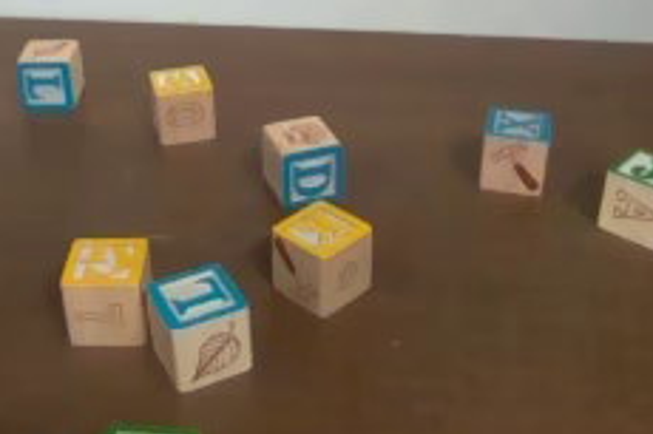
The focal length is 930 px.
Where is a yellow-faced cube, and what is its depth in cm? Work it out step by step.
Pixel: (319, 236)
Edge pixels: (322, 202), (322, 316)
Apparent size = 316 − 202 = 114 px
True size ≈ 4.6 cm
Depth = focal length × true size / apparent size = 930 × 4.6 / 114 = 37.5 cm
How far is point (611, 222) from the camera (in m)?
0.42
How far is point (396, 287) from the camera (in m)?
0.39
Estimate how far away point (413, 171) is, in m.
0.47
